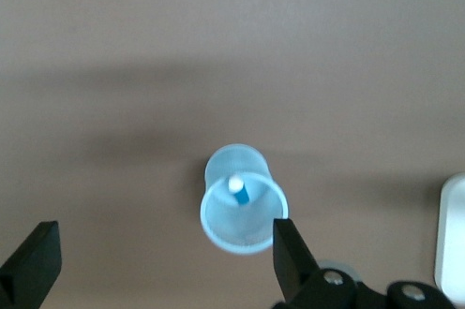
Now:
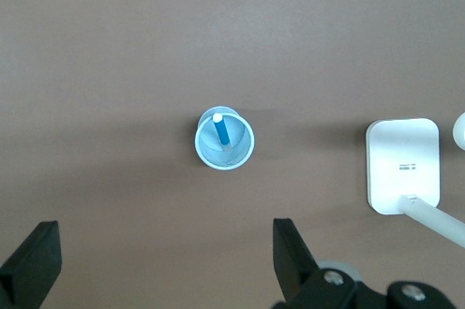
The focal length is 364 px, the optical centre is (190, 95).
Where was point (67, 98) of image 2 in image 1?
[26, 125]
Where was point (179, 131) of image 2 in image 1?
[179, 176]
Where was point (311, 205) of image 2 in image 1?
hidden
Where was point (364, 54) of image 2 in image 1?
[450, 81]
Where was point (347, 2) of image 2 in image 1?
[433, 3]
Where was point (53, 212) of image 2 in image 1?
hidden
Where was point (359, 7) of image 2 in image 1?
[451, 12]
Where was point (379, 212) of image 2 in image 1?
[451, 298]
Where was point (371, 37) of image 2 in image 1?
[464, 57]
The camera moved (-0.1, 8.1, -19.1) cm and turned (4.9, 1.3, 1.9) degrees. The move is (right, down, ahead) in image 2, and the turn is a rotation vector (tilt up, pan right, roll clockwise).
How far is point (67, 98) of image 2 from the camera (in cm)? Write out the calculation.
Same point in image 1: (26, 125)
Lens distortion: small
Corrected for the turn = (26, 125) rotated by (-4.9, -1.3, -1.9) degrees = (16, 163)
Disparity in y = 163 - 98 = 65 px
Pixels from centre = 163 - 95 = 68 px
Depth = (focal length × move down - pixels from centre × move ahead) / disparity = (364 × 8.1 - 68 × (-19.1)) / 65 = (2948.4 - (-1298.8)) / 65 = 4247.2 / 65 = 65.3 cm
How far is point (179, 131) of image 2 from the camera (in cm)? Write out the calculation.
Same point in image 1: (179, 176)
Lens distortion: small
Corrected for the turn = (179, 176) rotated by (-4.9, -1.3, -1.9) degrees = (174, 210)
Disparity in y = 210 - 131 = 79 px
Pixels from centre = 210 - 95 = 115 px
Depth = (focal length × move down - pixels from centre × move ahead) / disparity = (364 × 8.1 - 115 × (-19.1)) / 79 = (2948.4 - (-2196.5)) / 79 = 5144.9 / 79 = 65.1 cm
